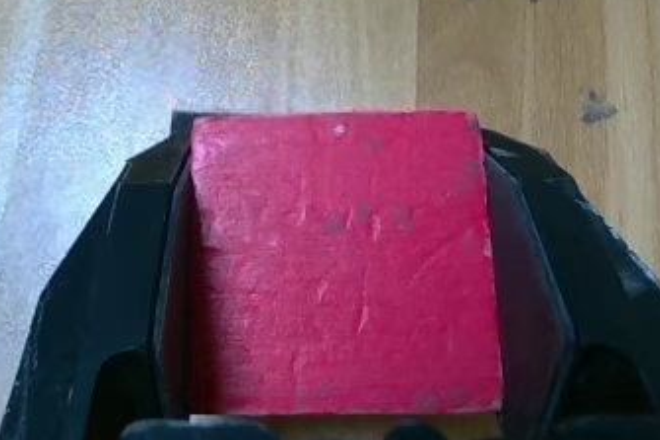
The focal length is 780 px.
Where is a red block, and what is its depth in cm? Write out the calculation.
Location: (347, 267)
Edge pixels: (341, 115), (347, 415)
Apparent span = √((347 - 341)² + (415 - 115)²) = 300 px
Real span ≈ 4.0 cm
Distance = focal length · real span / apparent span = 780 · 4.0 / 300 = 10.4 cm
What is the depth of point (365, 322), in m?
0.100
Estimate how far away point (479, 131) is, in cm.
10.8
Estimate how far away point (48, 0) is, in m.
0.172
